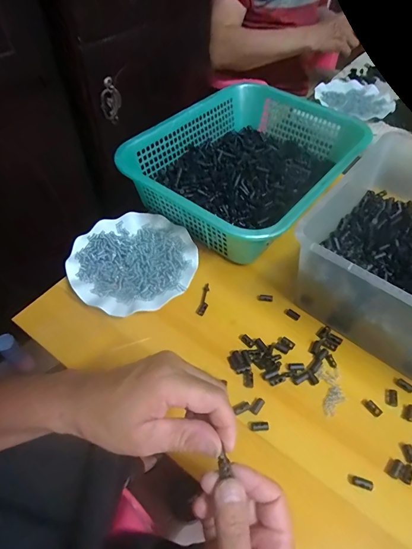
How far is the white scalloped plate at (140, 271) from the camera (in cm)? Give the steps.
Edge pixels: (65, 263), (199, 263)
Real size ≈ 19.7 cm
Size in the image = 199 - 65 = 134 px
Focal length ≈ 340 px
Depth = focal length × real size / size in the image = 340 × 19.7 / 134 = 50.0 cm
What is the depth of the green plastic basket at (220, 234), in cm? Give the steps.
Edge pixels: (325, 107), (193, 238)
Real size ≈ 32.6 cm
Size in the image = √((325 - 193)² + (238 - 107)²) = 186 px
Depth = focal length × real size / size in the image = 340 × 32.6 / 186 = 59.6 cm
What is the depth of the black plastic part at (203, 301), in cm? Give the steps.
Edge pixels: (208, 284), (199, 315)
Real size ≈ 4.7 cm
Size in the image = √((208 - 199)² + (315 - 284)²) = 32 px
Depth = focal length × real size / size in the image = 340 × 4.7 / 32 = 49.9 cm
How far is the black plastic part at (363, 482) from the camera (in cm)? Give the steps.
Edge pixels: (349, 478), (373, 486)
Real size ≈ 2.6 cm
Size in the image = √((373 - 349)² + (486 - 478)²) = 25 px
Depth = focal length × real size / size in the image = 340 × 2.6 / 25 = 35.4 cm
